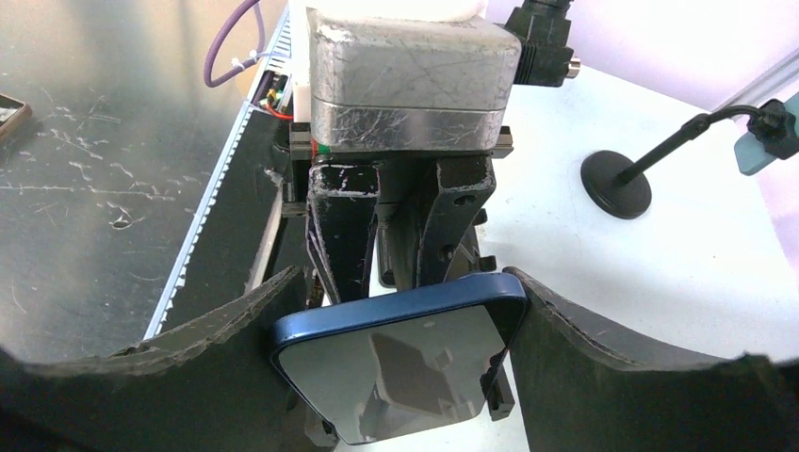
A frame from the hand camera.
Find: distance between gripper tips and the blue phone at [386, 358].
A) 1.4 in
B) 2.7 in

A)

